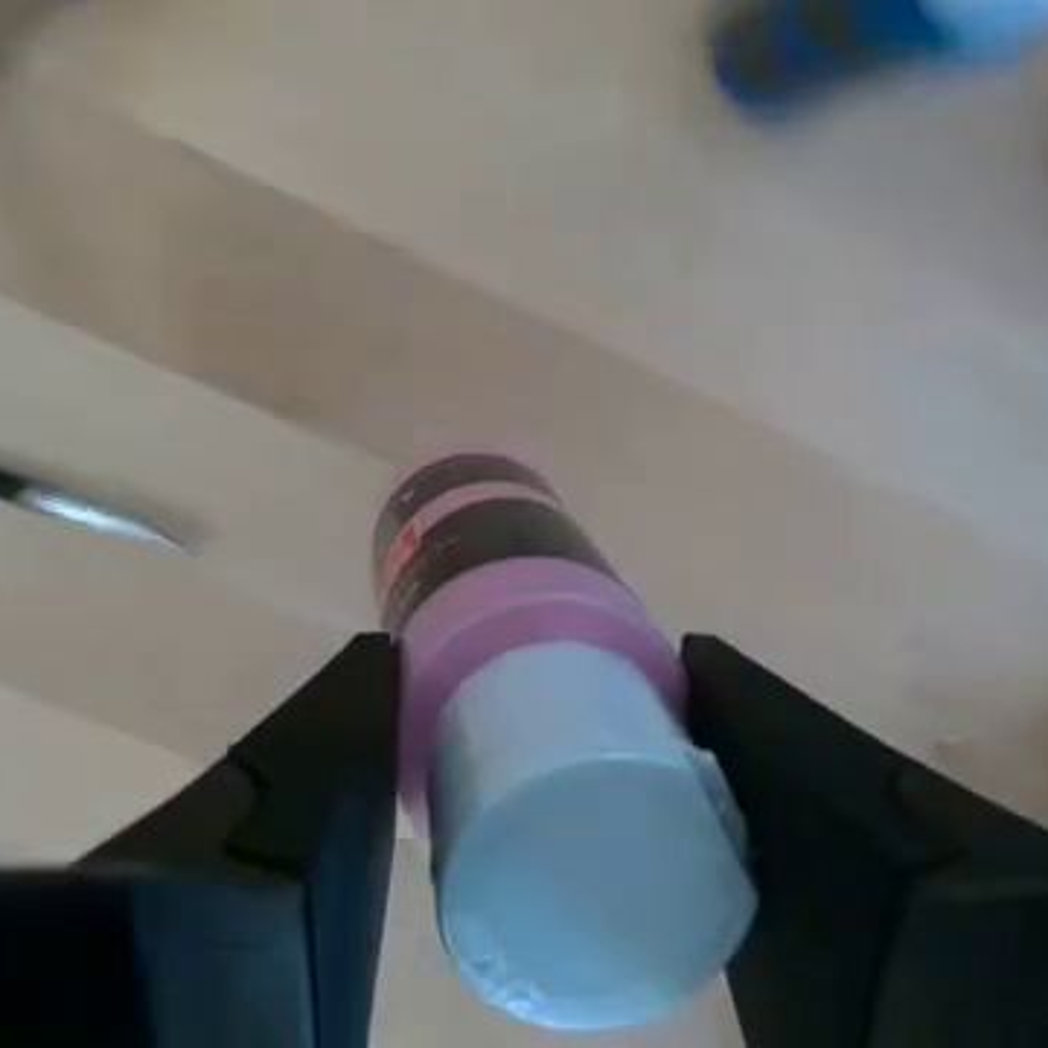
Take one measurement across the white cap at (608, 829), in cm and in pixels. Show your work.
Real span ≈ 2.4 cm
Edge pixels: (436, 864), (730, 805)
Apparent span = √((730 − 436)² + (864 − 805)²) = 300 px
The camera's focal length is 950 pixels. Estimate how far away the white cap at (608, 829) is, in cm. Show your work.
Distance = focal length × real span ÷ apparent span = 950 × 2.4 ÷ 300 = 7.6 cm
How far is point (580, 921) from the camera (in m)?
0.08
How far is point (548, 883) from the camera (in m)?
0.07
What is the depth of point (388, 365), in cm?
22.2
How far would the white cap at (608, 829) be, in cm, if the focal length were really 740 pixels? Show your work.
Distance = focal length × real span ÷ apparent span = 740 × 2.4 ÷ 300 = 5.9 cm
